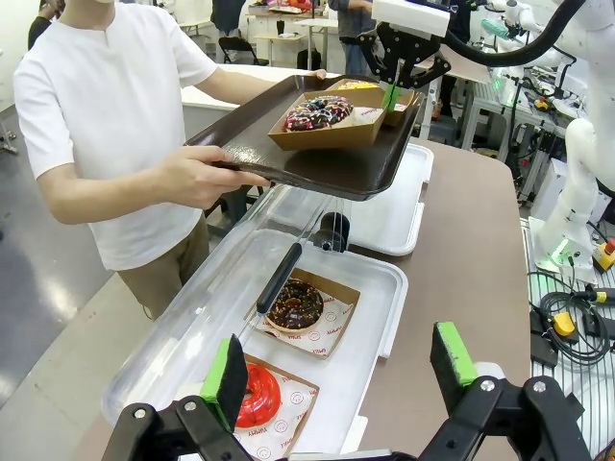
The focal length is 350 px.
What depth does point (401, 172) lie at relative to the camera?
2.821ft

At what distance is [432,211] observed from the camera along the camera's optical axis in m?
0.756

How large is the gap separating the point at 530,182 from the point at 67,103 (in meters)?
2.703

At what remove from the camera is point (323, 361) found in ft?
1.568

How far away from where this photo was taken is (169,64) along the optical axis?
59.2 cm

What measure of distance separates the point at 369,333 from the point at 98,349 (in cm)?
129.4

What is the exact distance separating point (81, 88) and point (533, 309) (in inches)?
41.22

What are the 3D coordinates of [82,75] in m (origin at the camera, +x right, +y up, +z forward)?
(-0.359, 0.256, 0.432)

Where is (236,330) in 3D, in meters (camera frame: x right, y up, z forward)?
(-0.105, -0.143, 0.503)

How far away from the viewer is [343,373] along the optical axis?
0.465 m

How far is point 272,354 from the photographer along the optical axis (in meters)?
0.481

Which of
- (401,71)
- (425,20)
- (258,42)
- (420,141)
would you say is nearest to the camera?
(425,20)

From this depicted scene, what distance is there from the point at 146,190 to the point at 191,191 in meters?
0.070

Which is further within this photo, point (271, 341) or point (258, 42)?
point (258, 42)

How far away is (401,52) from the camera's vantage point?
375 millimetres

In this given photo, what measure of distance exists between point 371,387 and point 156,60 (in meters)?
0.664

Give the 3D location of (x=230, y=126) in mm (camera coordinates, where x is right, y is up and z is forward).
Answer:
(-120, 171, 518)

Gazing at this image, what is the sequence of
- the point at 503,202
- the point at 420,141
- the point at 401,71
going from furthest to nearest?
the point at 420,141
the point at 503,202
the point at 401,71

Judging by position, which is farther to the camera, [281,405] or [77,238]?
[77,238]

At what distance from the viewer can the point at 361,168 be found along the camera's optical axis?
421mm

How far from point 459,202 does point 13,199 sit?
9.977 ft

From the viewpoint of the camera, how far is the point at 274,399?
0.413 metres

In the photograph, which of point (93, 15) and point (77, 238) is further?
point (77, 238)
